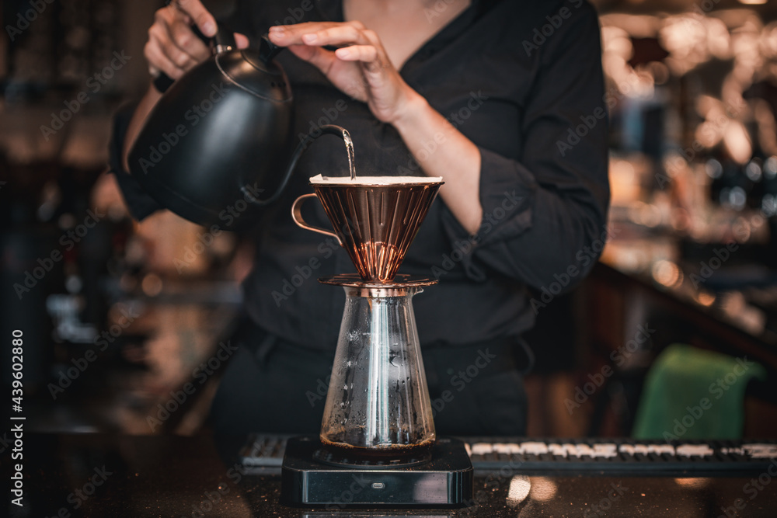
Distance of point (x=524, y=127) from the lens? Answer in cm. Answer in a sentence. The range from the camera to point (x=524, y=127) is 126.4 centimeters.
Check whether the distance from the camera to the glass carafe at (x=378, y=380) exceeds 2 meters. no
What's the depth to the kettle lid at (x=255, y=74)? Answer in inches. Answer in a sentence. Measured from the camera, the kettle lid at (x=255, y=74) is 42.7 inches away.
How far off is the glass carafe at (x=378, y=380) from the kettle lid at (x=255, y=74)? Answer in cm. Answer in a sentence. The kettle lid at (x=255, y=74) and the glass carafe at (x=378, y=380) sit about 31.0 centimeters from each other.
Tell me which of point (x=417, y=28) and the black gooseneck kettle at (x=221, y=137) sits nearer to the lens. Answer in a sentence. From the camera's viewpoint, the closer of point (x=417, y=28) and the black gooseneck kettle at (x=221, y=137) is the black gooseneck kettle at (x=221, y=137).
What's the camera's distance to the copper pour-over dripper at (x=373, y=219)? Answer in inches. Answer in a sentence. The range from the camera to the copper pour-over dripper at (x=373, y=219) is 39.0 inches.
